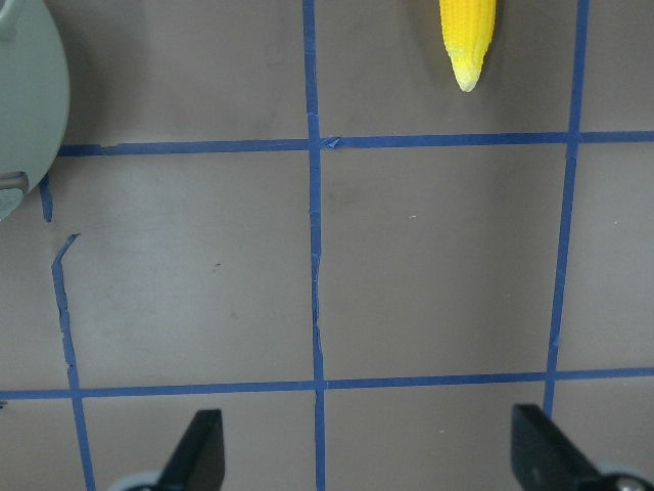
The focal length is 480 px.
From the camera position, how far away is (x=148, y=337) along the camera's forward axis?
469 mm

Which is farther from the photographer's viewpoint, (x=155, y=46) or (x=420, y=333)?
(x=420, y=333)

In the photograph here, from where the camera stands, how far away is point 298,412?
19.40 inches

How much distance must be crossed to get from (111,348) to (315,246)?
22.7 centimetres

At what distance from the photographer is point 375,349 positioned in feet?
1.57

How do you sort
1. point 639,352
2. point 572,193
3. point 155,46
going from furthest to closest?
point 639,352, point 572,193, point 155,46

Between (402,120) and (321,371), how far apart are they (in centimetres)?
25.8

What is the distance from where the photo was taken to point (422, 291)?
46.6 centimetres

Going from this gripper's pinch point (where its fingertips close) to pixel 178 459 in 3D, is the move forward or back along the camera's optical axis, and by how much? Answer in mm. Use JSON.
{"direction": "back", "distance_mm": 44}

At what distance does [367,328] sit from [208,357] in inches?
6.34

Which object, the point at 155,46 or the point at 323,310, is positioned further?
the point at 323,310

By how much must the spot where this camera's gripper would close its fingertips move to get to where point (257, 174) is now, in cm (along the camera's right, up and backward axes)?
(-7.8, 12.3, -27.5)

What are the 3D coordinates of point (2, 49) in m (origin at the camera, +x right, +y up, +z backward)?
(-0.251, 0.150, -0.362)

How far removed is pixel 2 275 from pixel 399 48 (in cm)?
42.2

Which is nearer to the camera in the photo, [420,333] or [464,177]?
[464,177]

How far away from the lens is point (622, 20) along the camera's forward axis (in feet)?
1.35

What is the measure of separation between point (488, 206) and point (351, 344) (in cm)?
18.9

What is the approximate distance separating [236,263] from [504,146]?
10.70 inches

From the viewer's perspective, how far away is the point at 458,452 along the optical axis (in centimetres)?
50.9

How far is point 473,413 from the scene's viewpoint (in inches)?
19.63

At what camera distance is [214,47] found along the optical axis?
1.341 ft

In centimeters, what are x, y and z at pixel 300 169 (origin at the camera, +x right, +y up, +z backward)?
(-2.6, 7.0, -43.5)

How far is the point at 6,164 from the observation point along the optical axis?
0.39 m

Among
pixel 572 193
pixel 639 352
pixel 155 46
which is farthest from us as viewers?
pixel 639 352

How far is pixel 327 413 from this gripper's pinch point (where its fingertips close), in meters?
0.35

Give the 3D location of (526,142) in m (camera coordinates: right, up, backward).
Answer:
(0.181, 0.094, -0.435)

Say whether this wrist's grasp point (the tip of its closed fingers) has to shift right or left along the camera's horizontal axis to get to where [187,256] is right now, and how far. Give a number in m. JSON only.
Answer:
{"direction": "left", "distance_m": 0.146}
